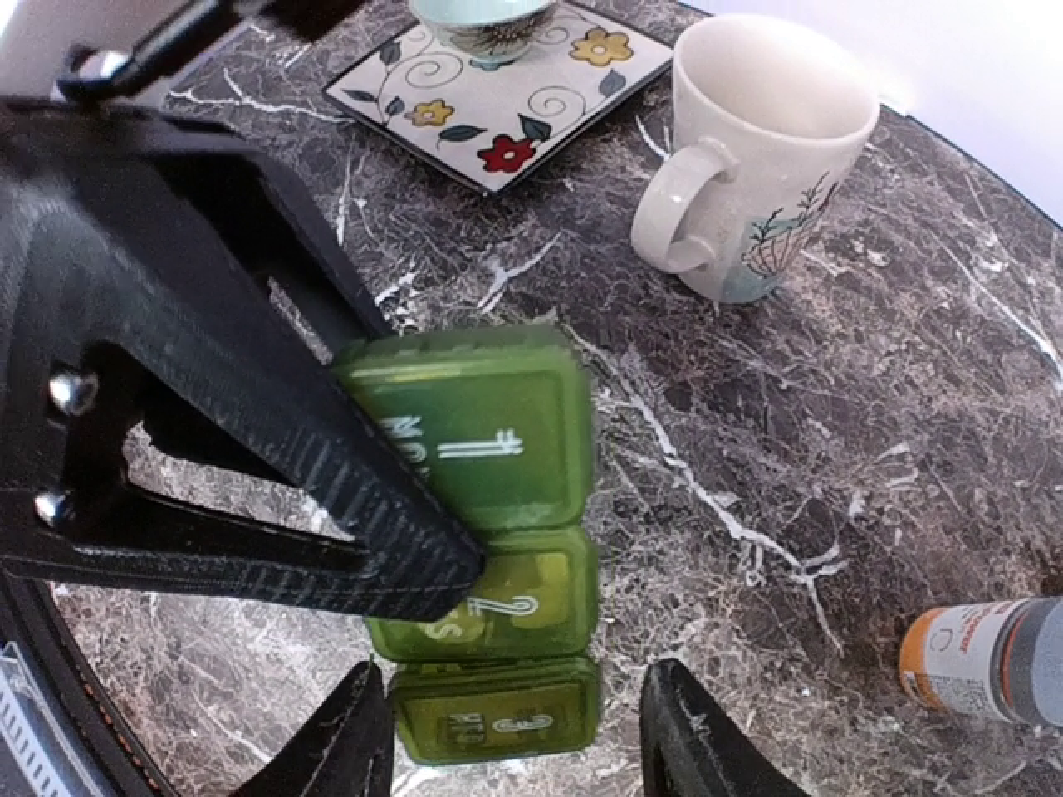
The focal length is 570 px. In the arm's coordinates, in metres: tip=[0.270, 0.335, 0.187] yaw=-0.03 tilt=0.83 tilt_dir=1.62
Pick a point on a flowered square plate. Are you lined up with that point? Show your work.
Flowered square plate: at (500, 92)
Where the gripper would land if lowered straight down: (519, 686)
Offset right in the image ≈ -0.026 m
Offset up in the image ≈ 0.367 m
Image right, in the arm's axes = (cos(yaw), sin(yaw)) = (cos(-0.03), sin(-0.03)) = (1.000, -0.030)
Image up, in the arm's axes = (-sin(yaw), cos(yaw)) = (0.030, 1.000)
Move = offset right · image right + offset up · image up = -0.026 · (1.000, -0.030) + 0.367 · (0.030, 1.000) = (-0.015, 0.368) m
New position = tip + move = (0.270, 0.335) + (-0.015, 0.368) = (0.255, 0.703) m
Length of the move = √((-0.015)² + 0.368²) = 0.368 m
Lined up (within 0.02 m)? 0.368 ≥ 0.02, so no
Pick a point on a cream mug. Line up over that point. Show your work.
Cream mug: at (756, 150)
Where the gripper would land if lowered straight down: (519, 686)
Offset right in the image ≈ 0.088 m
Offset up in the image ≈ 0.172 m
Image right, in the arm's axes = (cos(yaw), sin(yaw)) = (cos(-0.03), sin(-0.03)) = (1.000, -0.030)
Image up, in the arm's axes = (-sin(yaw), cos(yaw)) = (0.030, 1.000)
Move = offset right · image right + offset up · image up = 0.088 · (1.000, -0.030) + 0.172 · (0.030, 1.000) = (0.093, 0.169) m
New position = tip + move = (0.270, 0.335) + (0.093, 0.169) = (0.363, 0.504) m
Length of the move = √(0.093² + 0.169²) = 0.193 m
Lined up before the move (within 0.02 m)? 0.193 ≥ 0.02, so no
